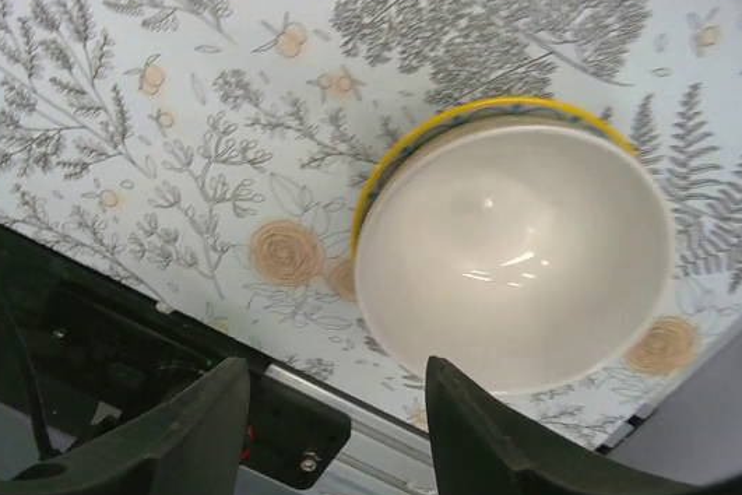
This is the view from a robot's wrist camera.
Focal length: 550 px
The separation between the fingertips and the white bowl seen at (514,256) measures 11.9 centimetres.
